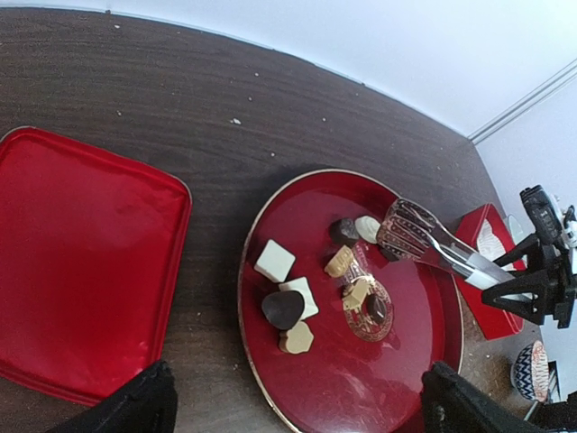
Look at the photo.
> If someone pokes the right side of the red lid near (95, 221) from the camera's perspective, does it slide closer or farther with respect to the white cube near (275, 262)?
Farther.
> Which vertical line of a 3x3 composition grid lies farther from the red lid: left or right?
Right.
